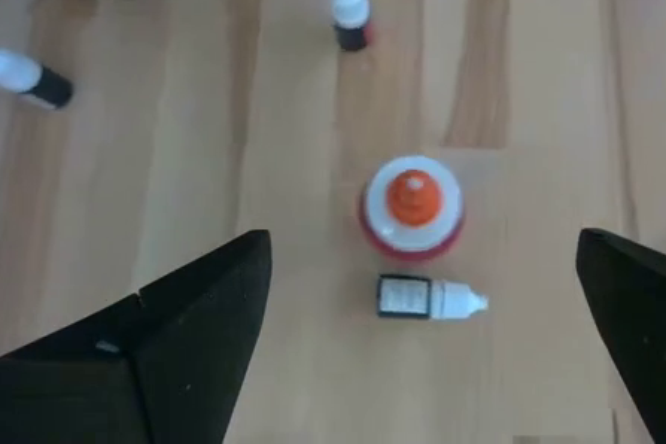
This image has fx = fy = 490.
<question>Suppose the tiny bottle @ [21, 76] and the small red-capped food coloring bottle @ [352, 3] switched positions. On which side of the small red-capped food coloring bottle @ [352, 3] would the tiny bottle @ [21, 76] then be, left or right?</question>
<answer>Right</answer>
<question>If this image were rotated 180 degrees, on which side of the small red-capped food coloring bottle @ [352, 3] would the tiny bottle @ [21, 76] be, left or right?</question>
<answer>Right</answer>
